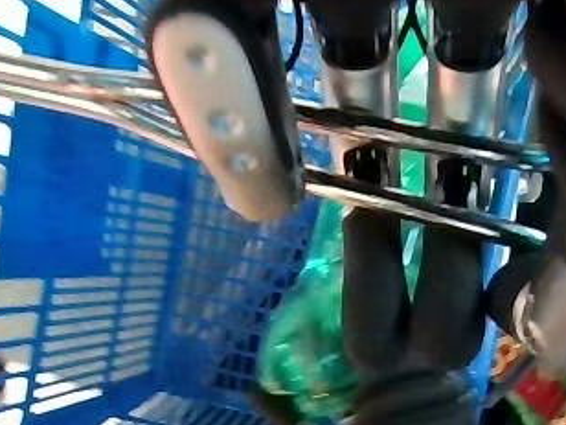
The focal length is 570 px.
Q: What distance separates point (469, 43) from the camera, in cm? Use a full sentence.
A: From the viewpoint of this photo, point (469, 43) is 12 cm away.
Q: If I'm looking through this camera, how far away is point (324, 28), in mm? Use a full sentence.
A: The depth of point (324, 28) is 120 mm.
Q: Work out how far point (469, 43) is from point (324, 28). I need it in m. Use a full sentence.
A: Point (469, 43) and point (324, 28) sit about 0.03 m from each other.
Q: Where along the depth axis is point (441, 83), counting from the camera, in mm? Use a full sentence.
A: Along the camera's viewing axis, point (441, 83) is 128 mm out.
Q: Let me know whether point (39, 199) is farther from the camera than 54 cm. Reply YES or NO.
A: NO.
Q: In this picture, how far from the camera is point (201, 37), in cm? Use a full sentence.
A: The camera is separated from point (201, 37) by 8 cm.
